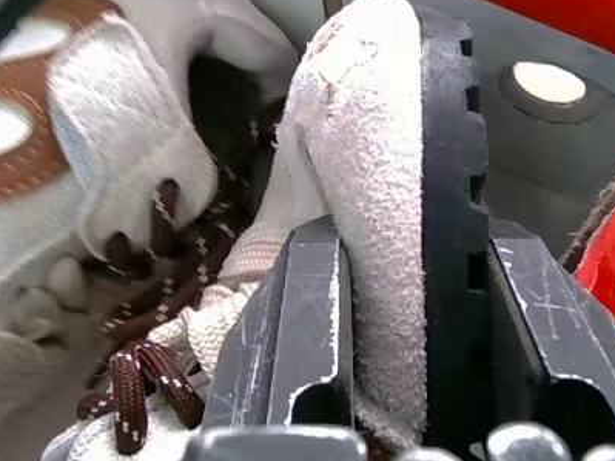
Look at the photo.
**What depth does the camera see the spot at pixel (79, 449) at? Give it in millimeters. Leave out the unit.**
88

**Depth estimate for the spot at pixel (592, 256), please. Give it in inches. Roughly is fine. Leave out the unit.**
4

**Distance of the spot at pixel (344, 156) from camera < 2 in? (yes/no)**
No

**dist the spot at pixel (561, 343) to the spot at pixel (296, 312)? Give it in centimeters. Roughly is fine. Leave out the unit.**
3

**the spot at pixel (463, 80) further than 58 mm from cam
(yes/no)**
Yes

